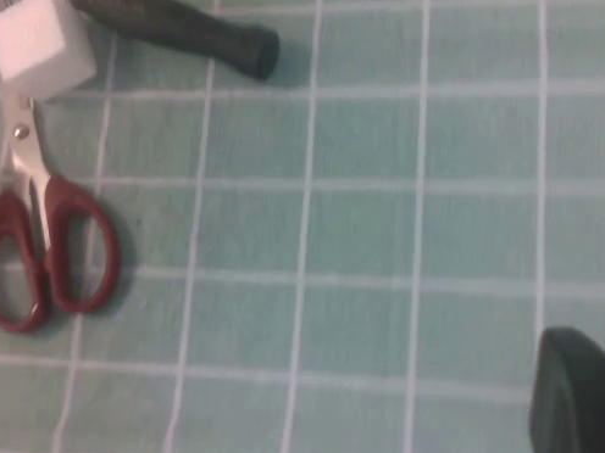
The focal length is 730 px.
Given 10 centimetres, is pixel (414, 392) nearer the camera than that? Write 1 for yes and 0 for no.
0
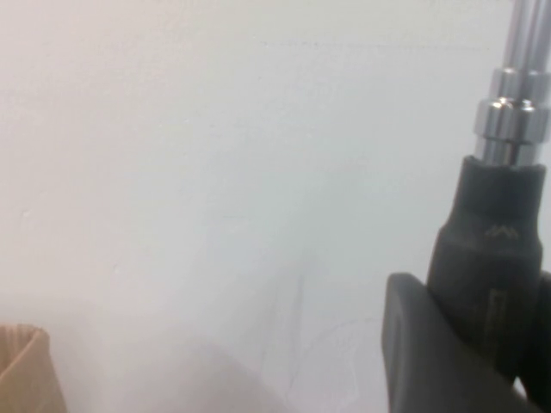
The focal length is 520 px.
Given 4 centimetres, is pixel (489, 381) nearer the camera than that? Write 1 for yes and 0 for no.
0
